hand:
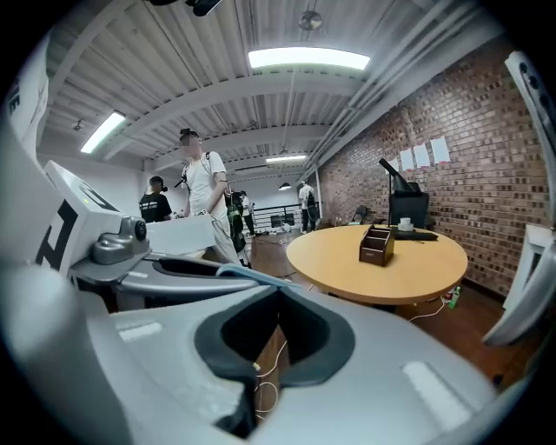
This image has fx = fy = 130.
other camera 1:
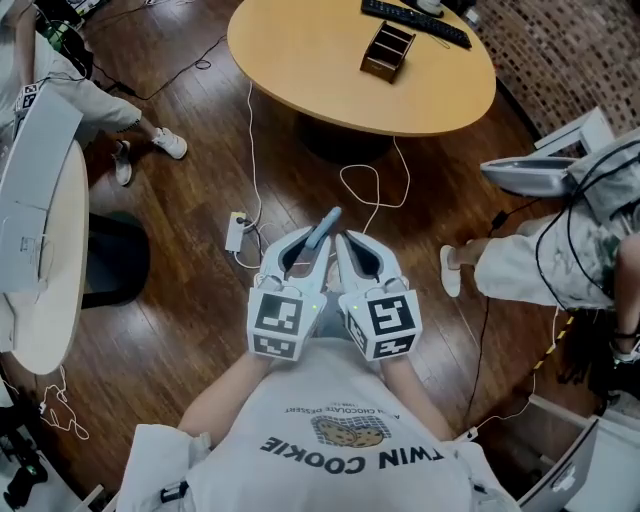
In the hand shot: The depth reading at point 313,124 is 2.92 metres.
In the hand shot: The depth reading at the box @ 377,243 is 0.45 metres.
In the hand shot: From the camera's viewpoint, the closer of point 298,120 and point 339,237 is point 339,237.
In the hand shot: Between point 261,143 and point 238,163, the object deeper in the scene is point 238,163.
